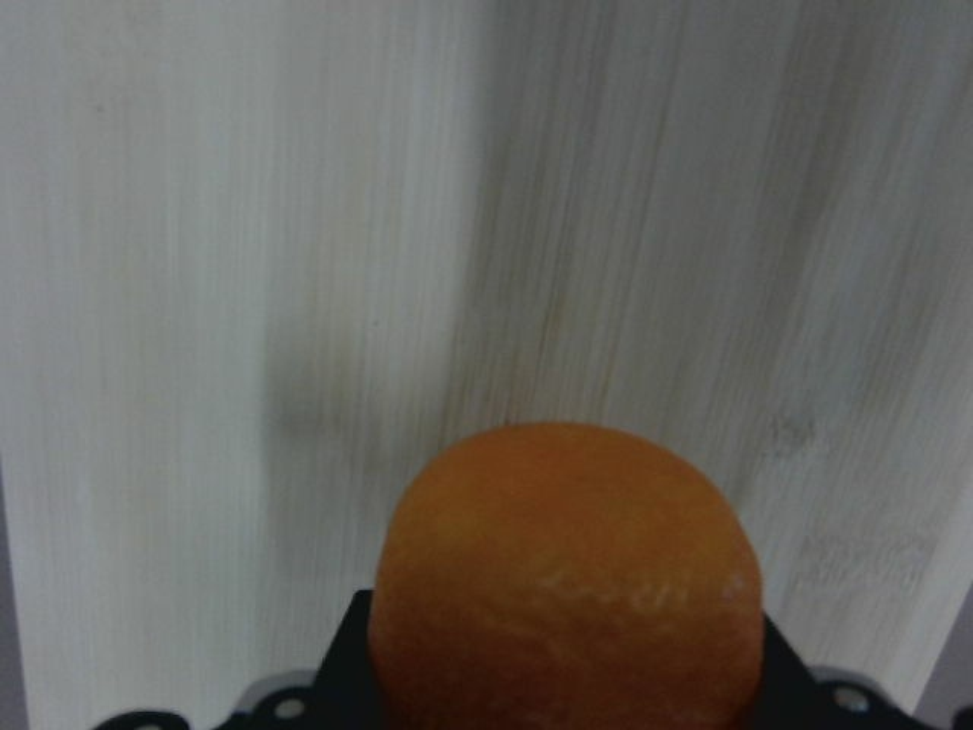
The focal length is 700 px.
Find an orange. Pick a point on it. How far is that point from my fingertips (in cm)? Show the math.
Where the fingertips would meet: at (545, 620), depth: about 16.0 cm
Orange: at (569, 578), depth: about 11.7 cm
Forward = object depth - fingertip depth = 11.7 - 16.0 = -4.3 cm
Right of the fingertips: about 0.1 cm
Down from the fingertips: about -2.3 cm
Straight-line distance = sqrt(forward^2 + right^2 + down^2) = sqrt((-4.3)^2 + 0.1^2 + (-2.3)^2) = 4.9 cm
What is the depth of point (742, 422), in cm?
16.4
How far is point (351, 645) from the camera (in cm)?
12.6
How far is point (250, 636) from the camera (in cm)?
17.0
